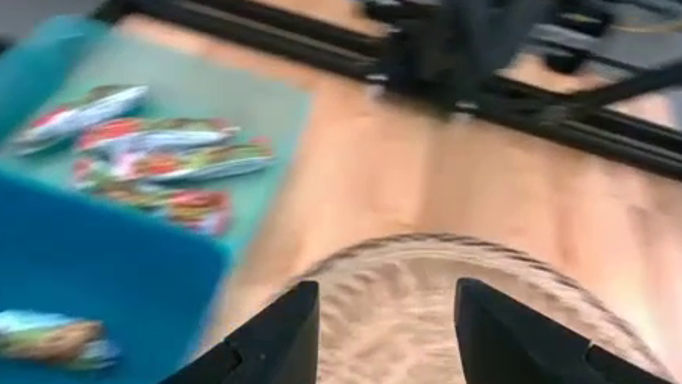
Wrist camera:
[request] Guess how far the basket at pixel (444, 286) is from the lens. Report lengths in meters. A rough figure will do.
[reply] 0.43m.
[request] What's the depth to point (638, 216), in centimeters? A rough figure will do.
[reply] 55cm.
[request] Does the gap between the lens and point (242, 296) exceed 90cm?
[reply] No.
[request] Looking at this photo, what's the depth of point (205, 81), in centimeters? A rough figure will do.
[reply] 49cm.
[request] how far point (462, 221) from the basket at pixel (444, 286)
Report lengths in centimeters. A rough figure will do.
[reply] 9cm.
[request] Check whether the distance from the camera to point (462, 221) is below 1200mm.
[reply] Yes.
